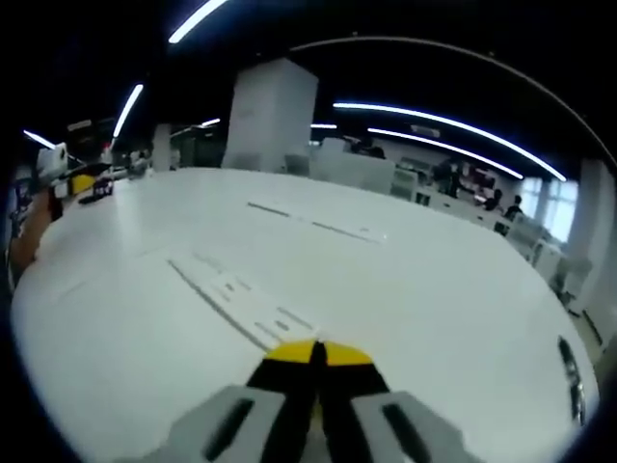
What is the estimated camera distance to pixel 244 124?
109.91 inches

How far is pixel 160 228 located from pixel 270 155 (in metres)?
3.013

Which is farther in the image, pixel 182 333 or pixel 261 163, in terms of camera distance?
pixel 261 163

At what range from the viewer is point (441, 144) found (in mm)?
3399

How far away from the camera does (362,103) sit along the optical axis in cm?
361.3

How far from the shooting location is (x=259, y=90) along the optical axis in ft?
8.224

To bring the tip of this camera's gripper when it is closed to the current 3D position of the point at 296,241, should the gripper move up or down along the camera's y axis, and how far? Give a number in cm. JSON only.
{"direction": "up", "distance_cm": 5.5}

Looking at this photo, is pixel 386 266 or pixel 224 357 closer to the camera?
pixel 224 357

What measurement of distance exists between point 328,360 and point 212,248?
0.192 meters

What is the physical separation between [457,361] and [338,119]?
196.29 inches

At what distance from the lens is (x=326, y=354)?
0.298 ft

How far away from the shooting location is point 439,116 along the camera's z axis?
309.5 cm

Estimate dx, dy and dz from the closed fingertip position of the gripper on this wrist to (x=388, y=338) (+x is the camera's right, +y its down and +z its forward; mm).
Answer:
(44, 17, 6)

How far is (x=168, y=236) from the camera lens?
225mm

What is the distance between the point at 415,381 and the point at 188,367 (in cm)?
14.3

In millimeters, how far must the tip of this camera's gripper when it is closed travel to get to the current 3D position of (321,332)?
14

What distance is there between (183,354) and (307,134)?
12.941 ft

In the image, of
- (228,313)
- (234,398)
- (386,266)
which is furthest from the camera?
(386,266)

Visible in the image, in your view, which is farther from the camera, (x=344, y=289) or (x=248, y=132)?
(x=248, y=132)

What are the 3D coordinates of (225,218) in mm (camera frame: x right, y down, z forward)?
(-150, -38, 309)

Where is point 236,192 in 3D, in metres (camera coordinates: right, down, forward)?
(-0.204, -0.127, 0.484)

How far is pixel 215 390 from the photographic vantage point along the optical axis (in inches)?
3.11

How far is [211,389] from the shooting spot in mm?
79

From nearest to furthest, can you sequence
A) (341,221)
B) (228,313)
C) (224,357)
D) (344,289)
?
1. (224,357)
2. (228,313)
3. (344,289)
4. (341,221)

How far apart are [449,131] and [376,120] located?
66.68 inches

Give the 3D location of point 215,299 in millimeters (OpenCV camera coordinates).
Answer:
(-82, 47, 145)

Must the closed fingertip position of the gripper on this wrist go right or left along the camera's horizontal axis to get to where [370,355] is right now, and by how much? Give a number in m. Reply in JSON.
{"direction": "right", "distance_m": 0.026}
